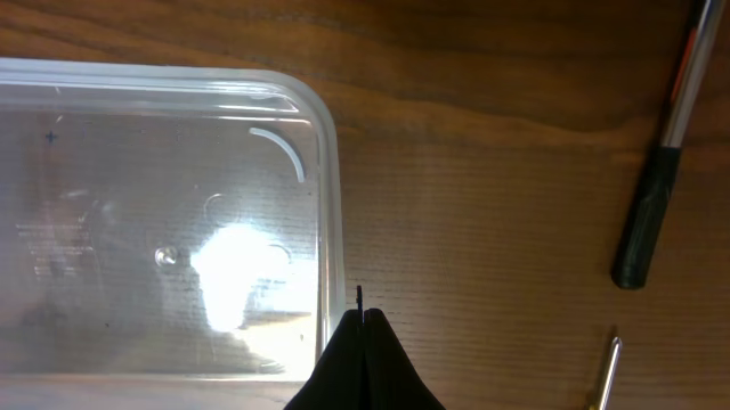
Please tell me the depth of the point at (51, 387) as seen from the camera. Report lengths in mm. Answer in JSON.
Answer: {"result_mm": 226}
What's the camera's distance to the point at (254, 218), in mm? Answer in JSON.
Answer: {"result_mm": 206}
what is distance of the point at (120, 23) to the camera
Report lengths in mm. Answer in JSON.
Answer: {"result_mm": 182}
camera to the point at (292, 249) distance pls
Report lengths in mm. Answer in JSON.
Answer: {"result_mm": 210}
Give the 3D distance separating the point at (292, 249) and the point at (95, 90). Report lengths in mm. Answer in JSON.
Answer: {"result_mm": 131}
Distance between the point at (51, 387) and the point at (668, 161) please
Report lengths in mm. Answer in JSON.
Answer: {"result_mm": 382}
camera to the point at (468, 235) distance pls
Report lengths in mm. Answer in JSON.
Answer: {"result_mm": 212}
